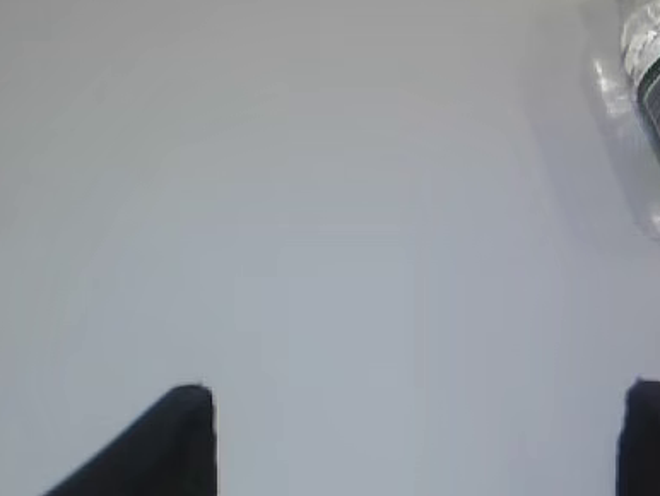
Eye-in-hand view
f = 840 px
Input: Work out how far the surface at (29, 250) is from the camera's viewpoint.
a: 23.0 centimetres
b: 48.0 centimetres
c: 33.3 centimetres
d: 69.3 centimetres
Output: b
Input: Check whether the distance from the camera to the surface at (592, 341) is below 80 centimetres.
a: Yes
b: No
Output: a
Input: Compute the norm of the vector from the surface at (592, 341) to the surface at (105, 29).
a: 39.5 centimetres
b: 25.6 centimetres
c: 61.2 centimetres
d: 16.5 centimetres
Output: a
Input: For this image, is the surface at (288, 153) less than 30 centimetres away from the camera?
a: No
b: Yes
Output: a
